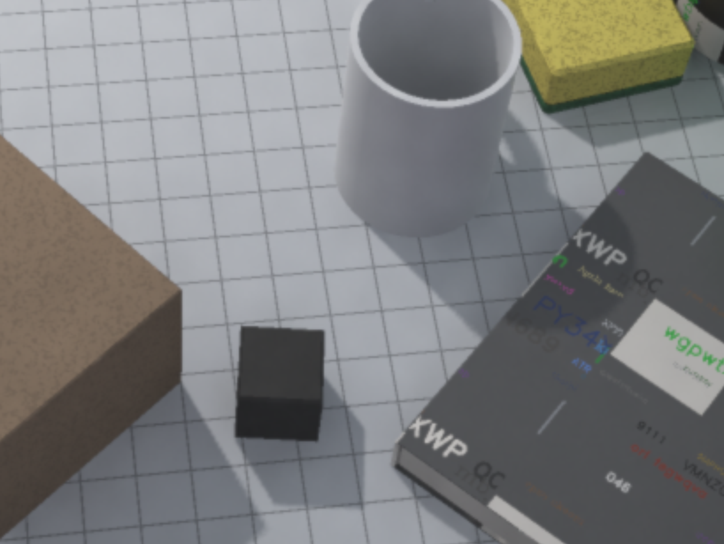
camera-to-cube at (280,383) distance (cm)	73.4
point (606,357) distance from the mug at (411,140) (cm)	11.3
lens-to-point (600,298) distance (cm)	78.0
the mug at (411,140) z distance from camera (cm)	75.7
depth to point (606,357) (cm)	76.5
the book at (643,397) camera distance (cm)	75.7
